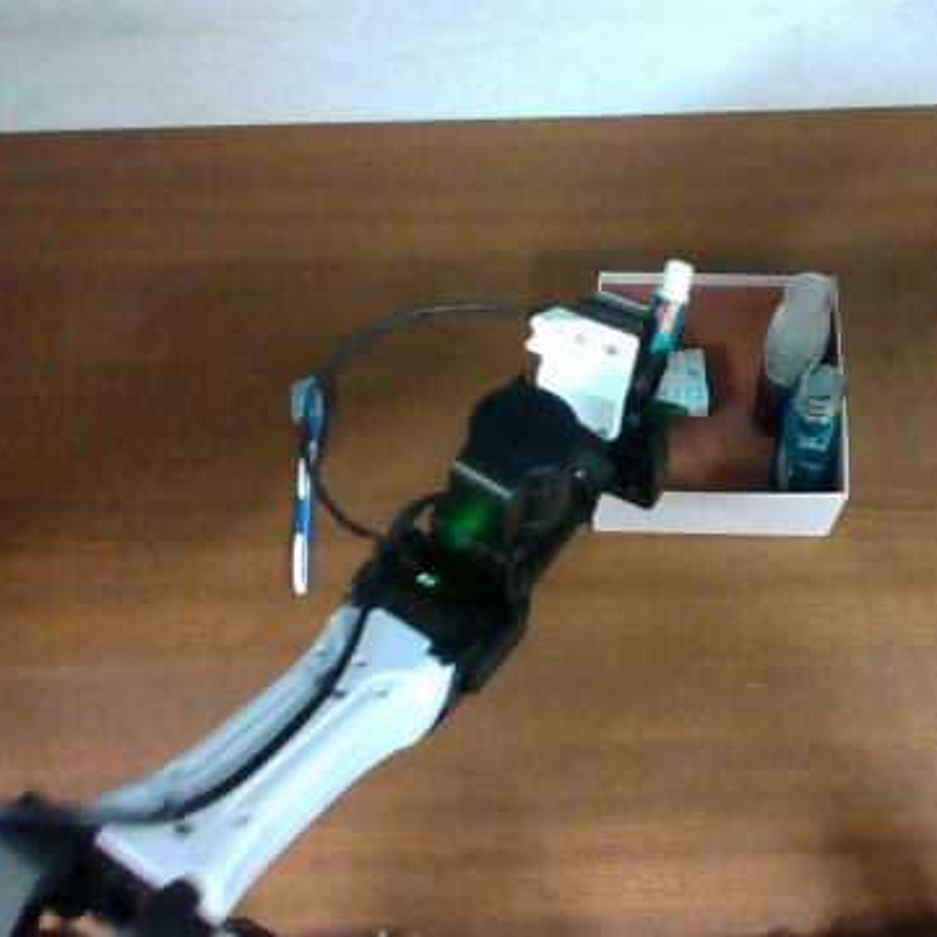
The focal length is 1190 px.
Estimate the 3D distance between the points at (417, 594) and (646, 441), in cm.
16.4
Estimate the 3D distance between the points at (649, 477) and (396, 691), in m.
0.219
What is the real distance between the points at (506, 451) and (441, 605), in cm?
8.6
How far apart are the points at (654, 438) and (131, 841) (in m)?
0.347
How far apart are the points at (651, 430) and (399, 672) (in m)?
0.209
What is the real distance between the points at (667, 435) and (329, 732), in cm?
26.4
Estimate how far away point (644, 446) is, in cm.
68.1
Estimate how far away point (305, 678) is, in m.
0.529
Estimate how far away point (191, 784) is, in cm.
46.4
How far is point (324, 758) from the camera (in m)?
0.499
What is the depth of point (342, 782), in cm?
52.9
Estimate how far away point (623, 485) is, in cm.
71.4
